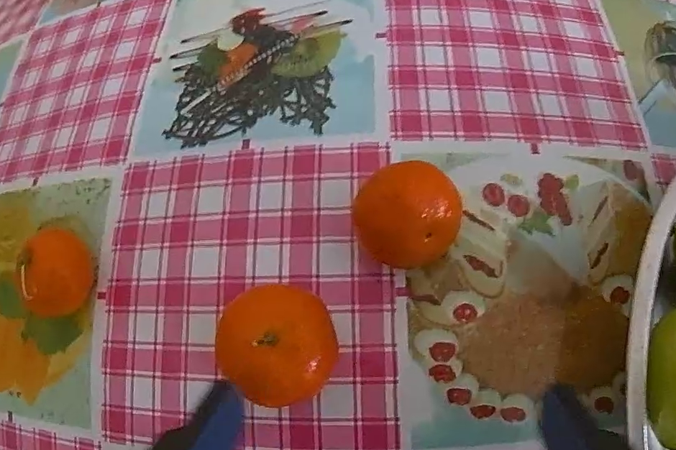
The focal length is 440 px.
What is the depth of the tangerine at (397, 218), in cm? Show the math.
Actual span ≈ 3.5 cm
Endpoints: (358, 235), (458, 193)
Span in the image = √((458 − 358)² + (235 − 193)²) = 108 px
Distance = focal length × actual span / span in the image = 440 × 3.5 / 108 = 14.3 cm
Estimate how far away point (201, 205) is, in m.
0.17
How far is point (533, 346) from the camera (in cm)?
15.4
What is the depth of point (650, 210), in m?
0.17
